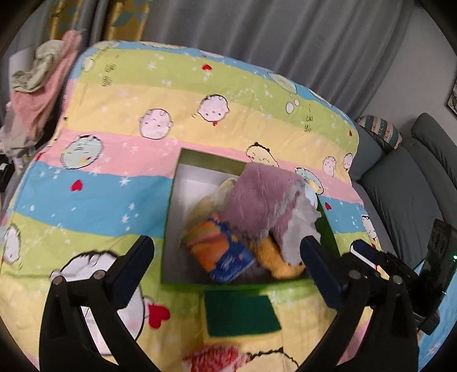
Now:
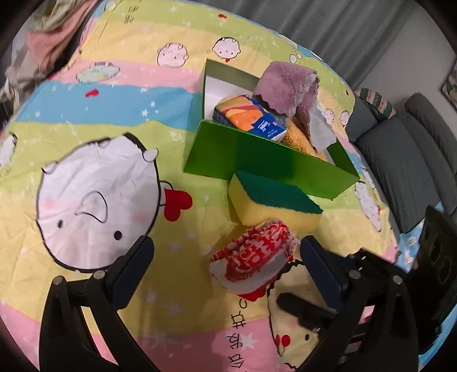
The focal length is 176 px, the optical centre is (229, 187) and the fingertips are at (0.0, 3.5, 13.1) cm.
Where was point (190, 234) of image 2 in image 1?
[170, 338]
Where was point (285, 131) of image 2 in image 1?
[251, 262]
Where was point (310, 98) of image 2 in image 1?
[287, 217]
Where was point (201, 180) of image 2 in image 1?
[177, 296]
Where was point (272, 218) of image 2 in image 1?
[227, 342]
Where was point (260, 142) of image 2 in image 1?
[219, 290]
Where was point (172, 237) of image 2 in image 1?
[155, 341]
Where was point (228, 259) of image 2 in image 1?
[192, 363]
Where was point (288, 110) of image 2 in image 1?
[259, 233]
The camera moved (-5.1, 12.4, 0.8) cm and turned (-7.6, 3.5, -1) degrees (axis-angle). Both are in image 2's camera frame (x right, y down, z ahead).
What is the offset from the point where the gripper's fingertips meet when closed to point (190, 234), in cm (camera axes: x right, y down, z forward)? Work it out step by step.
Match in image 1: (170, 338)
Lens distortion: too large to triangulate
Depth by eye: about 16.1 cm
Right of the camera: about -3.7 cm
Down from the camera: about 4.5 cm
Offset = (right, down, depth) - fingertips = (-3.7, 4.5, 16.1) - (0.0, 3.5, 13.1) = (-3.7, 1.0, 3.0) cm
If I closed now, would that point be between the fingertips? no
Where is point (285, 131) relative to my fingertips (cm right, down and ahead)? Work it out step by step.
Match in image 1: (251, 262)
Lens distortion: too large to triangulate
Depth by eye: about 18.7 cm
Right of the camera: about 6.4 cm
Down from the camera: about -6.4 cm
Offset = (right, down, depth) - fingertips = (6.4, -6.4, 18.7) - (0.0, 3.5, 13.1) = (6.4, -9.9, 5.6) cm
If I closed now, would that point be between the fingertips? no
